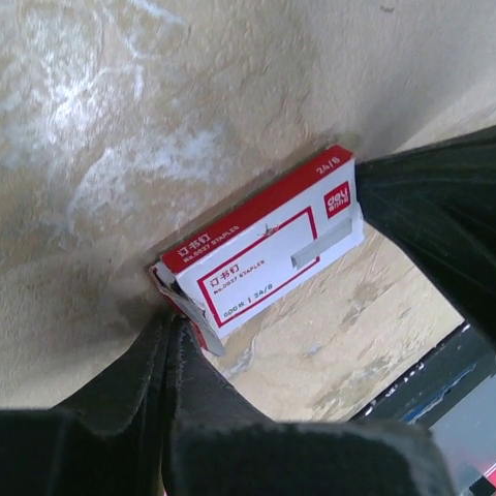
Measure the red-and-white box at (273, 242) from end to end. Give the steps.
True size ≈ 6.9 cm
Endpoints: (183, 311), (355, 182)
Apparent size = √((355 - 183)² + (311 - 182)²) = 215 px
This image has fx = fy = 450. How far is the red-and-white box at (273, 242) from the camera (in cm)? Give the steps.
Depth = focal length · true size / apparent size = 450 · 6.9 / 215 = 14.4 cm
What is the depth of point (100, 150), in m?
0.108
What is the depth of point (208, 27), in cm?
10.5
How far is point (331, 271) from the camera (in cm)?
18.7
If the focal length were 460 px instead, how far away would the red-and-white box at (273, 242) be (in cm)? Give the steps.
Depth = focal length · true size / apparent size = 460 · 6.9 / 215 = 14.8 cm
